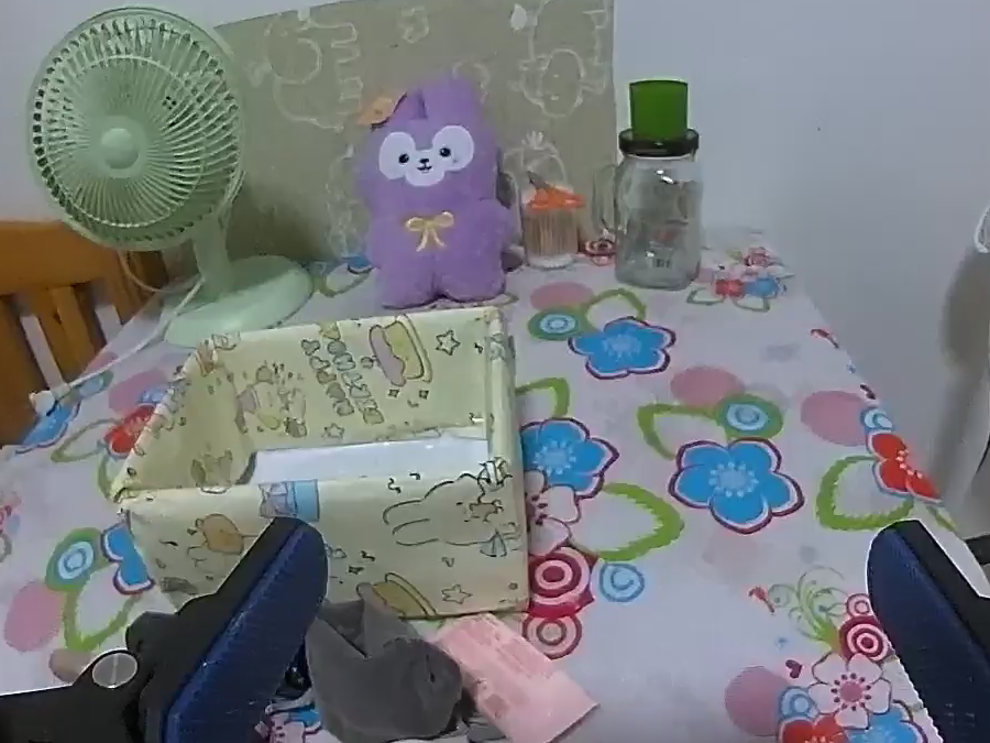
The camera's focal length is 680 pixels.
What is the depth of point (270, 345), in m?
0.385
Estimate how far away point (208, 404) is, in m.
0.362
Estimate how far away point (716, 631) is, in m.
0.307
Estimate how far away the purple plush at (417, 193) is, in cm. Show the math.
Actual span: about 13.3 cm
Endpoints: (365, 200), (503, 184)
Span in pixels = sqrt((503 - 365)^2 + (200 - 184)^2) = 139 px
Depth = focal length * actual span / span in pixels = 680 * 13.3 / 139 = 65.1 cm
